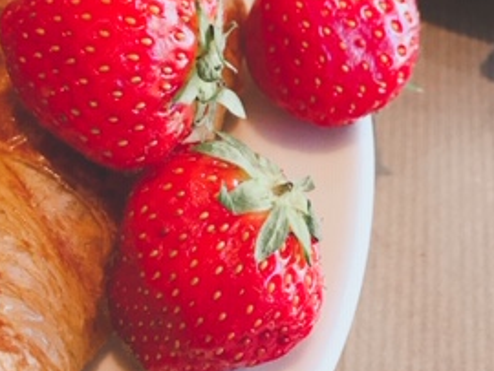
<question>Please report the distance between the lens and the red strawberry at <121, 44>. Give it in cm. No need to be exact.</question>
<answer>approximately 24 centimetres</answer>
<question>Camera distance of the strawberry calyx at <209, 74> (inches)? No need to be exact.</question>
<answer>approximately 10 inches</answer>
